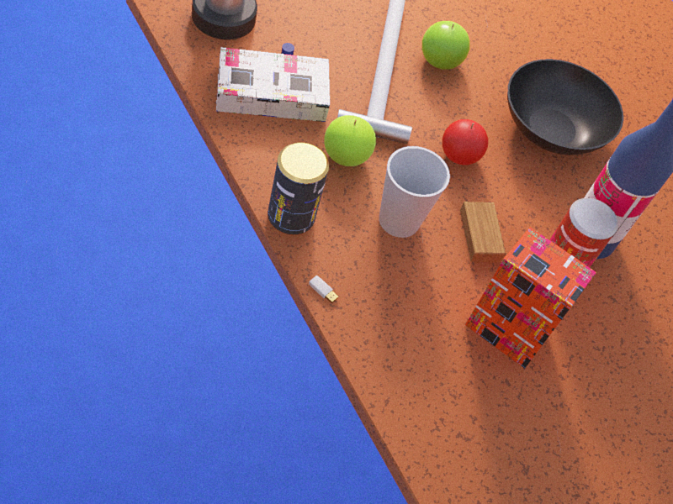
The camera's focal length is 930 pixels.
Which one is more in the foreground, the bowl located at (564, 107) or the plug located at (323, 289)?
the plug
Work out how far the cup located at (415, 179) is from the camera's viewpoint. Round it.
128 cm
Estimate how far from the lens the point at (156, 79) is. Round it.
262 cm
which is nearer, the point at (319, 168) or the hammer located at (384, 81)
the point at (319, 168)
